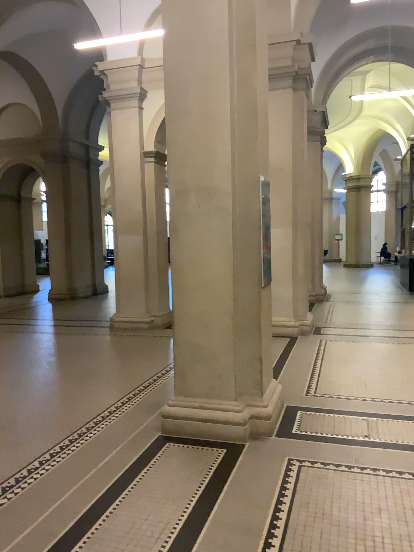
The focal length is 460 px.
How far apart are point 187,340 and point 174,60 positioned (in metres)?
2.24

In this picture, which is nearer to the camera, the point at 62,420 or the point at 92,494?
the point at 92,494

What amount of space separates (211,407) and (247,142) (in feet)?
7.03

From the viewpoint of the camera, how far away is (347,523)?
249 cm

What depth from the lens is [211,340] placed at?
369cm

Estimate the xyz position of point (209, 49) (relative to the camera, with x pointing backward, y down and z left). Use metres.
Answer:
(-3.53, -1.70, -0.02)

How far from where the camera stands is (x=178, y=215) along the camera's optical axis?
3.67 meters

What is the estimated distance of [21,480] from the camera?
3.00 metres

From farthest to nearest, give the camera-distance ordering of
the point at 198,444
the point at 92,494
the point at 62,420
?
1. the point at 62,420
2. the point at 198,444
3. the point at 92,494

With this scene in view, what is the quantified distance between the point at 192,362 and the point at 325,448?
3.95ft

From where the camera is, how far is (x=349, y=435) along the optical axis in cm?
357

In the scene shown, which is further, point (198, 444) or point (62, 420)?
point (62, 420)

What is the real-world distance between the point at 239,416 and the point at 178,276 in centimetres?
121

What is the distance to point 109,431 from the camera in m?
3.75

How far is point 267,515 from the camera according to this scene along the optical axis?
2586 mm

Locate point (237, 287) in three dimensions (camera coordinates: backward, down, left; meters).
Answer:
(-3.69, 0.14, -0.25)

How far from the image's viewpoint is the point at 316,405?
4172mm

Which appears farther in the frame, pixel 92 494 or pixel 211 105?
pixel 211 105

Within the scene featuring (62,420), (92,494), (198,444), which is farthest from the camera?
(62,420)

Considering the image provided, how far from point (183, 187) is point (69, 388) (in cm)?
253

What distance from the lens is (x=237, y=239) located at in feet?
12.0

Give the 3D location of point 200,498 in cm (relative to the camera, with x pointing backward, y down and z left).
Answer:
(-277, 138, 3)

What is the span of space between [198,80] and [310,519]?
10.2 ft
